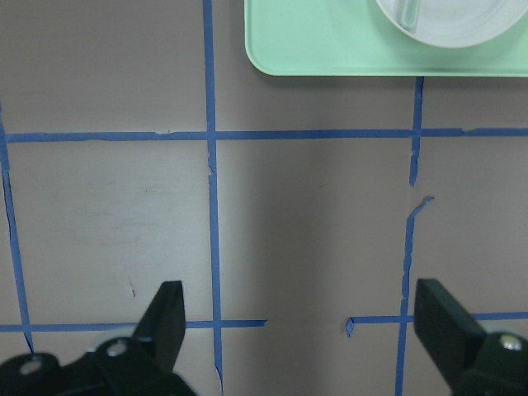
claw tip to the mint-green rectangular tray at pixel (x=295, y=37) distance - 0.339 m
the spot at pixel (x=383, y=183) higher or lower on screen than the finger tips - higher
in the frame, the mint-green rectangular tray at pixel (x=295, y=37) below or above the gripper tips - above
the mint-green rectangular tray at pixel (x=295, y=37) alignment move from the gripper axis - 0.009 m to the right, then 0.155 m up
